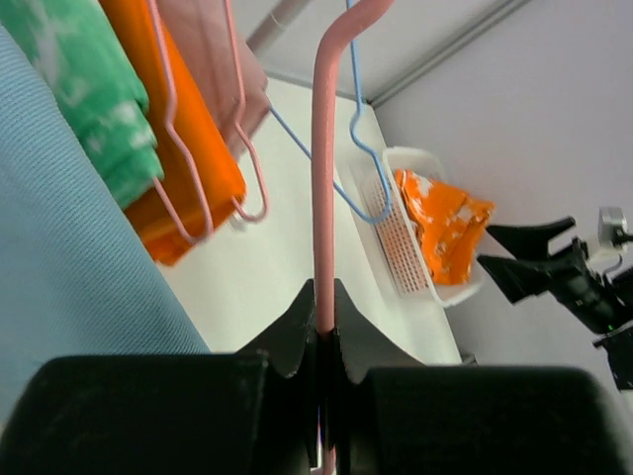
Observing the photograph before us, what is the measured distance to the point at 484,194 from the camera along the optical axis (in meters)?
0.92

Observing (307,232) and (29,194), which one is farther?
(307,232)

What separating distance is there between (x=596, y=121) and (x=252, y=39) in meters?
0.70

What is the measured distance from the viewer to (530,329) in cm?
88.5

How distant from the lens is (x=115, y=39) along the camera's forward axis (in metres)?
0.25

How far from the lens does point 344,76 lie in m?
0.93

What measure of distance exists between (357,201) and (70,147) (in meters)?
0.74

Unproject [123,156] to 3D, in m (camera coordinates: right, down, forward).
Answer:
(-0.130, -0.053, 0.252)

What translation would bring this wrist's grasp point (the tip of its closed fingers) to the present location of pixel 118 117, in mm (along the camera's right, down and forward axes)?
(-131, -96, 96)

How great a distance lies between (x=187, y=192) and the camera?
311mm

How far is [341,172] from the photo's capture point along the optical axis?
2.791 ft

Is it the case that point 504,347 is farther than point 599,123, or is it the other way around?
point 504,347

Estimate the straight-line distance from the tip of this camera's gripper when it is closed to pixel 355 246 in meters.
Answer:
0.65

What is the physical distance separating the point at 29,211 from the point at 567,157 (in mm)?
926

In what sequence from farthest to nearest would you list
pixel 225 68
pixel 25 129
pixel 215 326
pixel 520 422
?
pixel 215 326 > pixel 225 68 > pixel 25 129 > pixel 520 422

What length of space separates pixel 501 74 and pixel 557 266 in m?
0.56

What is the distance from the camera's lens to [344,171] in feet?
2.81

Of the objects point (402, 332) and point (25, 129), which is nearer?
point (25, 129)

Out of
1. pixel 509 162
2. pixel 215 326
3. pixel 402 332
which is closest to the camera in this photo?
pixel 215 326

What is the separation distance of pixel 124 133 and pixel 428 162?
0.82 meters

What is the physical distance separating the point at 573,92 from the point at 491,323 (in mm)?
542

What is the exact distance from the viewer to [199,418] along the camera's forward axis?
3.1 centimetres

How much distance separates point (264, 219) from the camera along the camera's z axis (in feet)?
2.08

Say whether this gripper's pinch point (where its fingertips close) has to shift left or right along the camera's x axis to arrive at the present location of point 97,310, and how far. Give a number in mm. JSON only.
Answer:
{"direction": "left", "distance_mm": 80}

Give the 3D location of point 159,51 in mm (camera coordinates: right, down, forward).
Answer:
(-124, -142, 292)

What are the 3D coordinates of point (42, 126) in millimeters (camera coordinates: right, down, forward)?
(-90, -36, 124)

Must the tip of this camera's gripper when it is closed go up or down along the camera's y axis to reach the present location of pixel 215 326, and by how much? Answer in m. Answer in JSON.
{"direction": "down", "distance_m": 0.102}
